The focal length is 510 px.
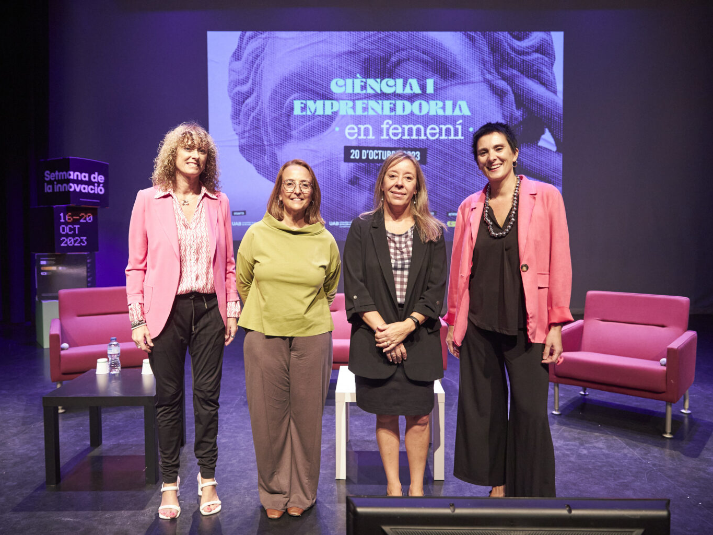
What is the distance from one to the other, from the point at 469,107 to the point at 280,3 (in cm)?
293

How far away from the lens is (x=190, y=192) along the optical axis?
2.35 metres

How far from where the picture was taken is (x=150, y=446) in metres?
2.63

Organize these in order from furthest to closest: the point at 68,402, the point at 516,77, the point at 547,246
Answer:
1. the point at 516,77
2. the point at 68,402
3. the point at 547,246

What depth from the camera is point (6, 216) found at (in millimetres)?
7045

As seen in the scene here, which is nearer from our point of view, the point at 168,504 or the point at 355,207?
the point at 168,504

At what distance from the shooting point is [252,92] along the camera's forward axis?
698 centimetres

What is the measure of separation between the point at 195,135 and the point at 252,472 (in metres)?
1.77

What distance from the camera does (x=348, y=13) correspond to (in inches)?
277

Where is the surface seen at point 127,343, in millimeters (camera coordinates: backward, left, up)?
(-4018, 1779, -591)

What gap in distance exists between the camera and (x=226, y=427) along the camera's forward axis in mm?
3441

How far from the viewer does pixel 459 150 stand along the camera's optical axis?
6.93 m

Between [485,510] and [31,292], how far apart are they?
8004 millimetres

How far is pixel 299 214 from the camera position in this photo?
2281 millimetres

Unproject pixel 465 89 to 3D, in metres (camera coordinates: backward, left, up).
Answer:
(-6.90, -1.47, 2.40)

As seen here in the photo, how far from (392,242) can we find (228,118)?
5555 millimetres

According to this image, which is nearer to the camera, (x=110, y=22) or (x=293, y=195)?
(x=293, y=195)

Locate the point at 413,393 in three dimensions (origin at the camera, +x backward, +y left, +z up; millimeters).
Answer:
(-2133, -238, -525)

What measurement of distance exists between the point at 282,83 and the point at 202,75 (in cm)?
119

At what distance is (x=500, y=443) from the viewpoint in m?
2.11

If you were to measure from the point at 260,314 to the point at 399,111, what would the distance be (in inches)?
209

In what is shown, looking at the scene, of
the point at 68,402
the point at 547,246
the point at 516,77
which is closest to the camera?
the point at 547,246
